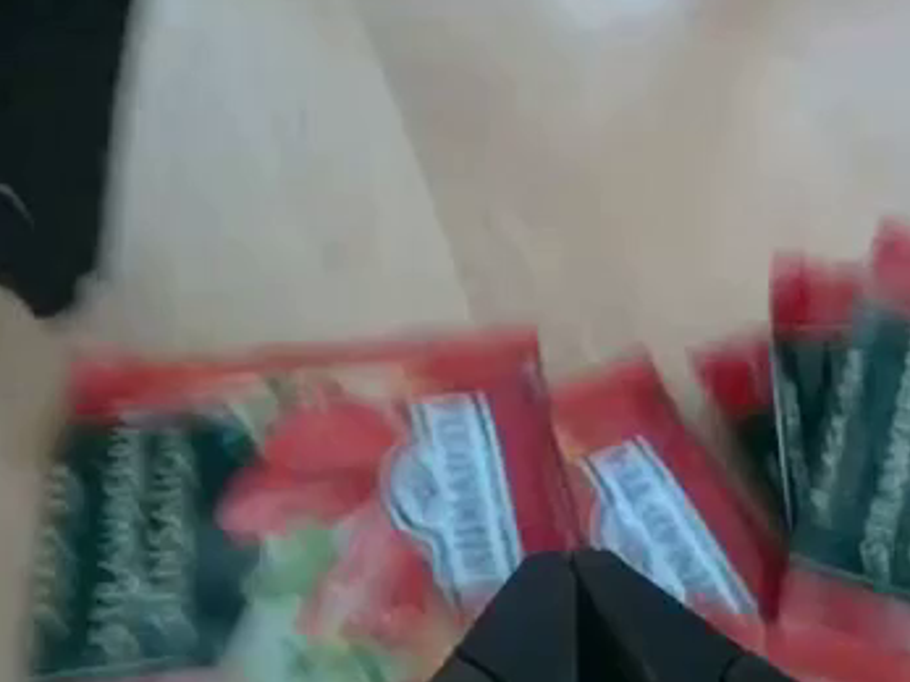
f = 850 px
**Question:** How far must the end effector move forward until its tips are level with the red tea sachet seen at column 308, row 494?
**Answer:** 2.7 cm

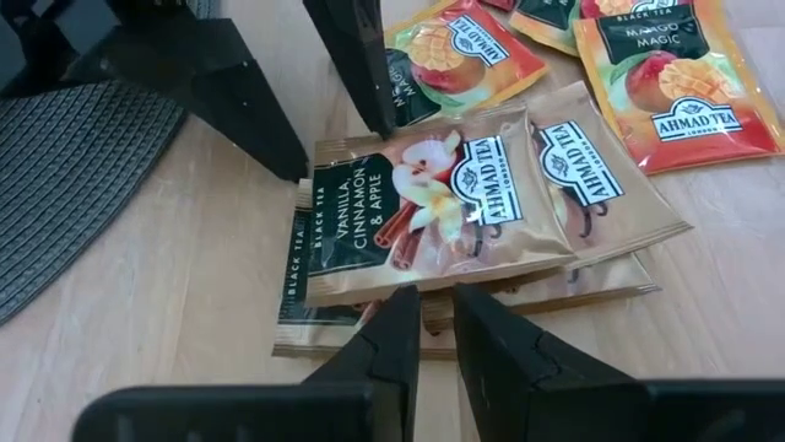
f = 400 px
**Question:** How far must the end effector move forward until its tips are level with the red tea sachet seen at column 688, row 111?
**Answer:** 6.5 cm

